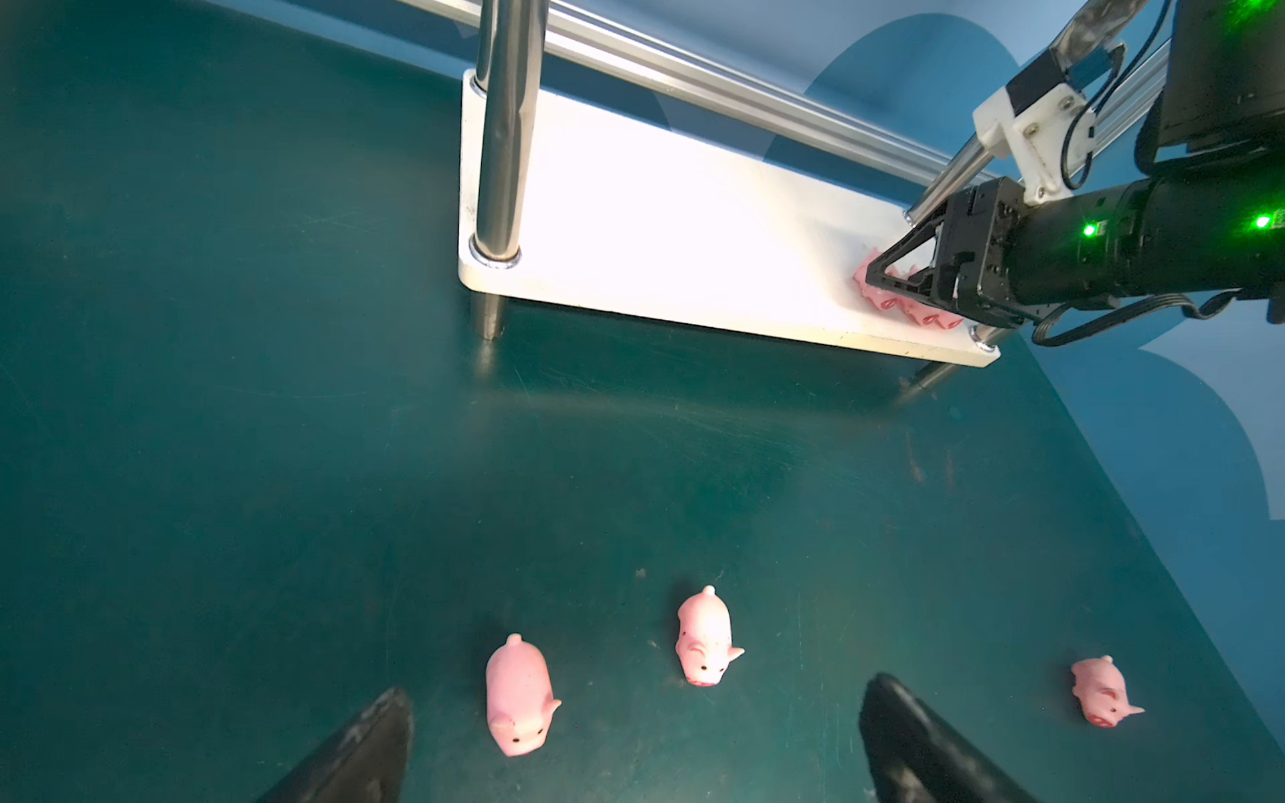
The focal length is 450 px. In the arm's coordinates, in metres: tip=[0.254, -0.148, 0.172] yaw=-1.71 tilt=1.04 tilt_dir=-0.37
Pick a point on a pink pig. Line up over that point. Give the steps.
Pink pig: at (519, 690)
Spot straight below the gripper: (520, 713)
Error right in the image ≈ -0.001 m
Error up in the image ≈ 0.009 m
Image right, in the arm's axes = (cos(yaw), sin(yaw)) = (cos(-1.71), sin(-1.71)) = (-0.139, -0.990)
Image up, in the arm's axes = (-sin(yaw), cos(yaw)) = (0.990, -0.139)
Move = error right · image right + error up · image up = -0.001 · (-0.139, -0.990) + 0.009 · (0.990, -0.139) = (0.009, 0.000) m
Target = tip + move = (0.254, -0.148) + (0.009, 0.000) = (0.263, -0.148) m
Distance to move = √(0.009² + 0.000²) = 0.009 m
Lined up before moving (within 0.02 m)? 0.009 < 0.02, so yes
